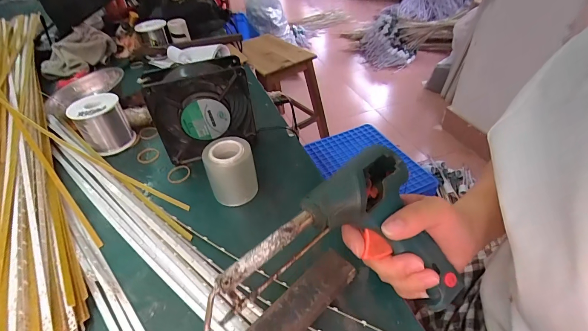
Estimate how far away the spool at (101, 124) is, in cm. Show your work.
Opposite edges: (87, 96), (116, 154)
Real size: about 9.4 cm
Size in the image = sqrt((116 - 87)^2 + (154 - 96)^2) = 65 px
Focal length: about 320 px
Distance = focal length * real size / size in the image = 320 * 9.4 / 65 = 46.3 cm
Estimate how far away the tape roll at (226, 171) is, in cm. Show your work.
Opposite edges: (221, 138), (242, 205)
Real size: about 8.1 cm
Size in the image = sqrt((242 - 221)^2 + (205 - 138)^2) = 70 px
Distance = focal length * real size / size in the image = 320 * 8.1 / 70 = 37.0 cm
